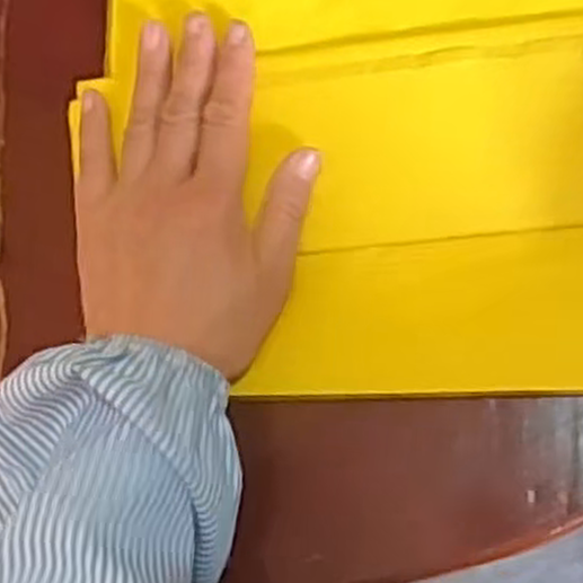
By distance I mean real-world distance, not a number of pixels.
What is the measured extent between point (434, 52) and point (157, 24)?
0.440 ft

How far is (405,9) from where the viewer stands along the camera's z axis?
1.479 feet

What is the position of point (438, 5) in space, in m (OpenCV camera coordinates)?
(0.072, -0.134, 0.447)

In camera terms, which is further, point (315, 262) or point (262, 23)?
point (262, 23)

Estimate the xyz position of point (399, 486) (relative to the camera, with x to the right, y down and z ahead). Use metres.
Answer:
(0.058, 0.105, 0.465)

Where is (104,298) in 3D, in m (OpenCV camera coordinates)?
(-0.083, 0.005, 0.416)

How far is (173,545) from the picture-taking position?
35.0 centimetres

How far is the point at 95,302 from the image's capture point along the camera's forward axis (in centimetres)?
42.2

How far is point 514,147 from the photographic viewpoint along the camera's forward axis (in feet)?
1.344

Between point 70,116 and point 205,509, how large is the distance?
212mm

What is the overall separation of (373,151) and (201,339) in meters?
0.118

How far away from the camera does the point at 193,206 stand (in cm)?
41.7

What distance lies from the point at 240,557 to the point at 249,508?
0.026m

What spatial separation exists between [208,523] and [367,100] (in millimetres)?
208

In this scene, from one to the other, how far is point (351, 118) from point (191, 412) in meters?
0.159

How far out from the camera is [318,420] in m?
0.461

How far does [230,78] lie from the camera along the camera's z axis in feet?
1.447

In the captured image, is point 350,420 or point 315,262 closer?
point 315,262

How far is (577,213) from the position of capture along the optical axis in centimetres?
39.6

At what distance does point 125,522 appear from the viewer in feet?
1.120
